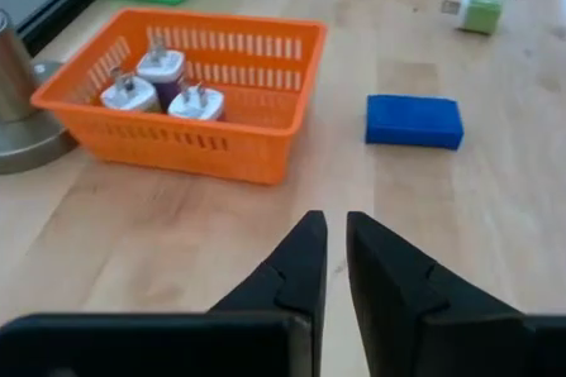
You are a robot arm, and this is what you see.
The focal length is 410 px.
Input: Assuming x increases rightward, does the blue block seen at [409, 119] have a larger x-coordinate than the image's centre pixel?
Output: yes
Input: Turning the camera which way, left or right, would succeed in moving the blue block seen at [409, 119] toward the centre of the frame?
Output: right
